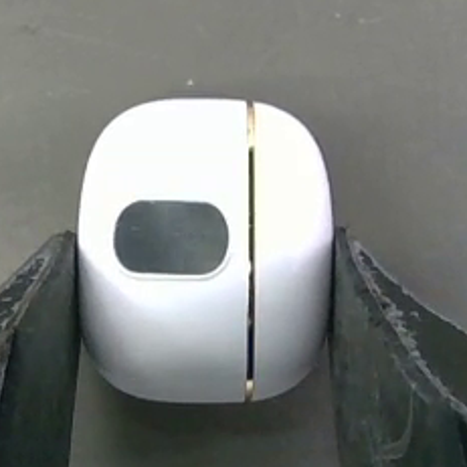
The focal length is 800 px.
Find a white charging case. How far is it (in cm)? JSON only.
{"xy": [207, 193], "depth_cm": 13.2}
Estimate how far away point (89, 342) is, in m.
0.137
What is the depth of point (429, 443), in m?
0.076
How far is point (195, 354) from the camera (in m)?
0.131
